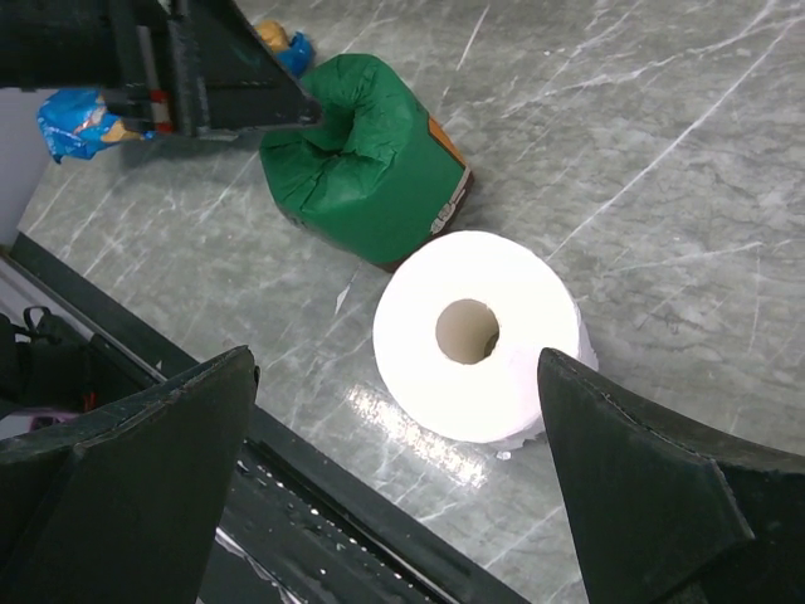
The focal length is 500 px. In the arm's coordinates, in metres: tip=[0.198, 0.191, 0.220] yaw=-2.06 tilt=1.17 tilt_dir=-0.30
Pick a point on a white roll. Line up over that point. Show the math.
White roll: pixel (471, 308)
Going straight down, the gripper lands at: (494, 388)
Offset right in the picture ≈ -0.011 m
Offset up in the picture ≈ 0.043 m
Picture right, in the arm's axes = (cos(yaw), sin(yaw)) = (cos(-2.06), sin(-2.06)) = (-0.470, -0.883)
Picture up, in the arm's axes = (-sin(yaw), cos(yaw)) = (0.883, -0.470)
Move = offset right * picture right + offset up * picture up = -0.011 * (-0.470, -0.883) + 0.043 * (0.883, -0.470) = (0.043, -0.010) m
Goal = tip + move = (0.198, 0.191) + (0.043, -0.010) = (0.241, 0.181) m
Distance to move = sqrt(0.043^2 + (-0.010)^2) = 0.044 m
Lined up before the move (within 0.02 m)? 0.044 >= 0.02, so no
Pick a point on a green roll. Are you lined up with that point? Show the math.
Green roll: pixel (375, 181)
Going straight down, the gripper lands at: (494, 388)
Offset right in the picture ≈ -0.063 m
Offset up in the picture ≈ 0.120 m
Picture right, in the arm's axes = (cos(yaw), sin(yaw)) = (cos(-2.06), sin(-2.06)) = (-0.470, -0.883)
Picture up, in the arm's axes = (-sin(yaw), cos(yaw)) = (0.883, -0.470)
Move = offset right * picture right + offset up * picture up = -0.063 * (-0.470, -0.883) + 0.120 * (0.883, -0.470) = (0.136, -0.001) m
Goal = tip + move = (0.198, 0.191) + (0.136, -0.001) = (0.334, 0.190) m
Distance to move = sqrt(0.136^2 + (-0.001)^2) = 0.136 m
Lined up (within 0.02 m)? 0.136 >= 0.02, so no
